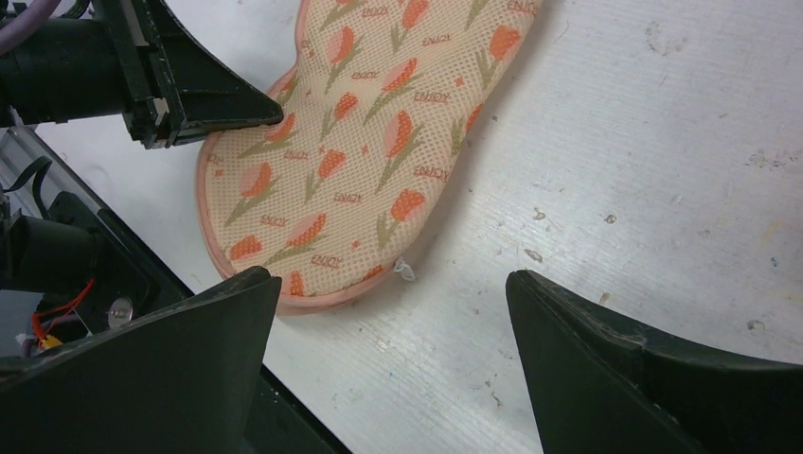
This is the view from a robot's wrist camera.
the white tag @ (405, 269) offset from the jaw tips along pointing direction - 61 millimeters
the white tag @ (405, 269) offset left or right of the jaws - right: 8 millimeters
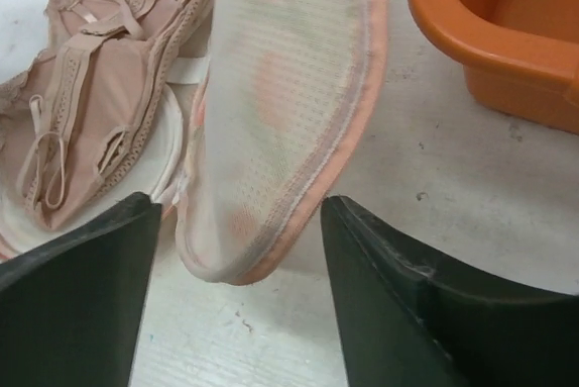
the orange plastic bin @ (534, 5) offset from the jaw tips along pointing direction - 154 millimeters
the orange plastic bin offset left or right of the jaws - right: 178 millimeters
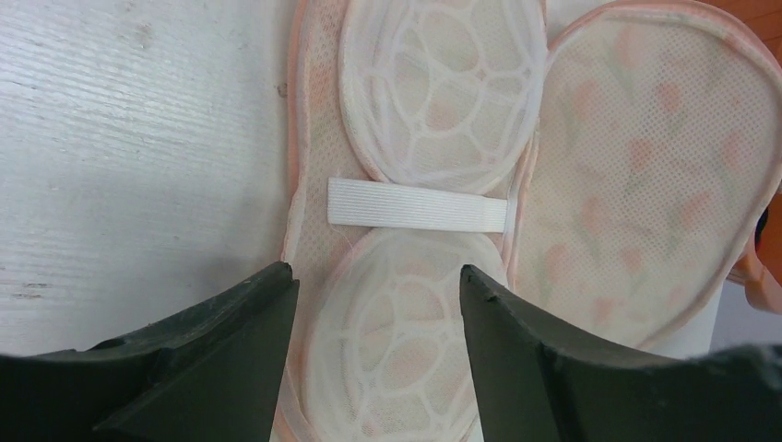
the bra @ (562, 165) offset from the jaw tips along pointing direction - 137 millimeters
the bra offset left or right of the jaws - right: 130 millimeters
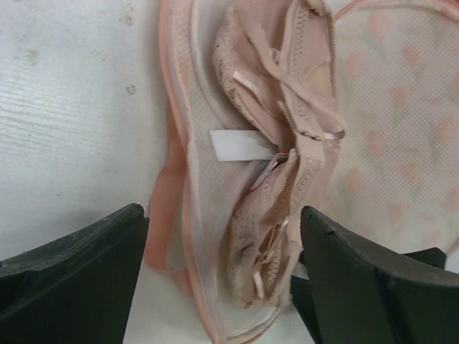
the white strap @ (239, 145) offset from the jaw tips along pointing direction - 75 millimeters
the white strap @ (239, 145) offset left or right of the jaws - right: 9 millimeters
